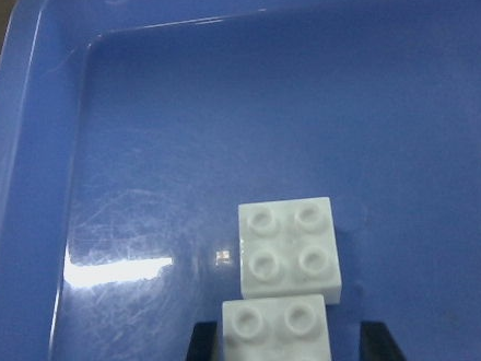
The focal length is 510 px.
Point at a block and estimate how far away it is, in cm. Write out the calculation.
Pixel: (277, 351)
Opposite edges: (224, 359), (330, 353)
Span in pixels = sqrt((330 - 224)^2 + (359 - 353)^2) = 106 px
Actual span: about 3.2 cm
Distance from the camera = focal length * actual span / span in pixels = 510 * 3.2 / 106 = 15.4 cm
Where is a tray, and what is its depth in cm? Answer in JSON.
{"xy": [396, 65], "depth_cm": 22.9}
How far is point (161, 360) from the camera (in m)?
0.173
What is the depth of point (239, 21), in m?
0.253
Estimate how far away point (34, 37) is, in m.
0.222
